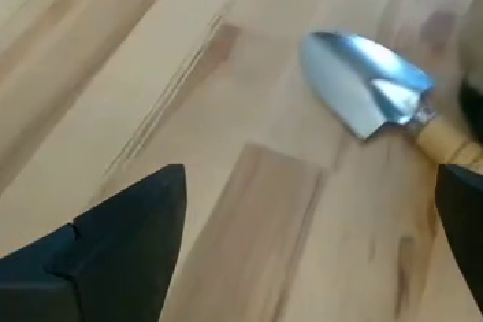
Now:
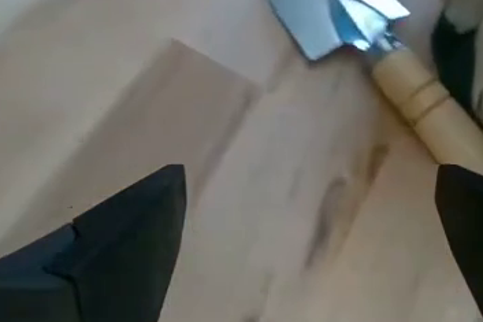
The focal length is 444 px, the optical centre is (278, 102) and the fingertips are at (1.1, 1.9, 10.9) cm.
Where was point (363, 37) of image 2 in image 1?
[401, 113]
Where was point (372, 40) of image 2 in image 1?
[410, 114]
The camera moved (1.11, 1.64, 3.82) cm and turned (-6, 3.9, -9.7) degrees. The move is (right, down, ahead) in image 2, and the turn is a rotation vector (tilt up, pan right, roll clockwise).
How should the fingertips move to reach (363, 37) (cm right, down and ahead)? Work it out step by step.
Match in image 1: (401, 113)
Lens distortion: small
With the camera's turn undone = (401, 113) rotated by (6, -3.9, 9.7) degrees = (370, 85)
Shift in y = 85 - 37 = 48 px
Pixels from centre = 85 - 102 = -17 px
Depth = (focal length * move down - pixels from centre * move ahead) / shift = (444 * 1.64 - (-17) * 3.82) / 48 = (728.16 - (-64.94)) / 48 = 793.1 / 48 = 16.5 cm
Right of the camera = (x - centre x) * depth / focal length = (363 - 278) * 16.5 / 444 = 3.2 cm
Down from the camera = (y - centre y) * depth / focal length = (37 - 102) * 16.5 / 444 = -2.4 cm
Offset = (right, down, depth) - fingertips = (3.2, -2.4, 16.5) - (1.1, 1.9, 10.9) = (2.1, -4.3, 5.6) cm
Is that point where the fingertips would close? no
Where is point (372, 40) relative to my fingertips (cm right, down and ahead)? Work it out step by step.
Match in image 1: (410, 114)
Lens distortion: small
With the camera's turn undone = (410, 114) rotated by (6, -3.9, 9.7) degrees = (378, 87)
Shift in y = 87 - 40 = 47 px
Pixels from centre = 87 - 102 = -15 px
Depth = (focal length * move down - pixels from centre * move ahead) / shift = (444 * 1.64 - (-15) * 3.82) / 47 = (728.16 - (-57.3)) / 47 = 785.46 / 47 = 16.7 cm
Right of the camera = (x - centre x) * depth / focal length = (372 - 278) * 16.7 / 444 = 3.5 cm
Down from the camera = (y - centre y) * depth / focal length = (40 - 102) * 16.7 / 444 = -2.3 cm
Offset = (right, down, depth) - fingertips = (3.5, -2.3, 16.7) - (1.1, 1.9, 10.9) = (2.4, -4.2, 5.8) cm
Is that point where the fingertips would close? no
